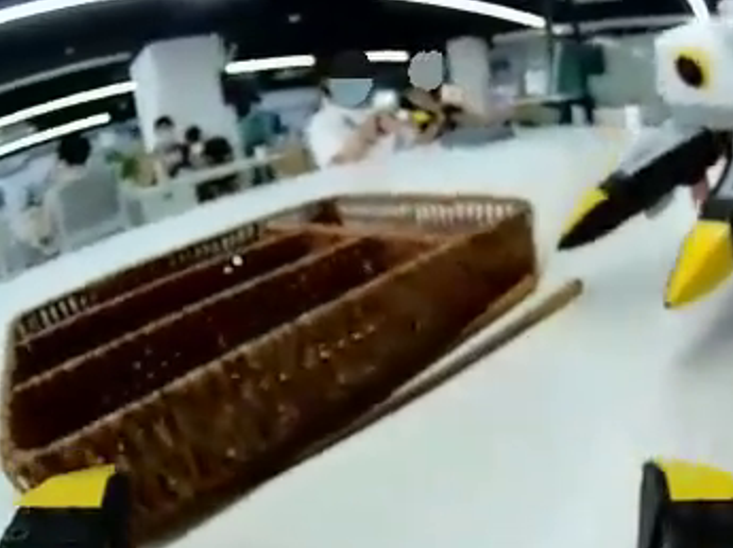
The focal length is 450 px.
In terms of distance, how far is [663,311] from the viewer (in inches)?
8.82

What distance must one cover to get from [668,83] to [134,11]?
14.588 ft

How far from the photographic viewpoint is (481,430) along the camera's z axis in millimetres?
173

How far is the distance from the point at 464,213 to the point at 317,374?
0.23 meters

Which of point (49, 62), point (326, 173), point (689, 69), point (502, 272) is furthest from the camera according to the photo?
point (49, 62)

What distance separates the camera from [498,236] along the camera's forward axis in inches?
10.87

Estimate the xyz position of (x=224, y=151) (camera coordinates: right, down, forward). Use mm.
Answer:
(-1102, -950, 3283)

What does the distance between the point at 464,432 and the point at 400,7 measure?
5.03m

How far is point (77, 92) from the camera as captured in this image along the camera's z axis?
3.75m

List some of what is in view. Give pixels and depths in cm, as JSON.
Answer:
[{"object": "brown wicker cutlery tray", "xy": [281, 396], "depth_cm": 17.9}]

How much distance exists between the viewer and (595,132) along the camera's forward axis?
1255 mm

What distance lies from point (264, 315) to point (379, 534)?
16.5cm

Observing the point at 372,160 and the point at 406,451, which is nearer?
the point at 406,451

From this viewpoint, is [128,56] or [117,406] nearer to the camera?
[117,406]

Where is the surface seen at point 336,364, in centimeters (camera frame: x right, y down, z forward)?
(-1.3, 4.0, 19.8)

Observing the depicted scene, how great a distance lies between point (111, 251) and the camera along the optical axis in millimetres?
754

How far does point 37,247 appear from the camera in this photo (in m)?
1.95

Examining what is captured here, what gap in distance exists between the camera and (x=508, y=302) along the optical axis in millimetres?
271
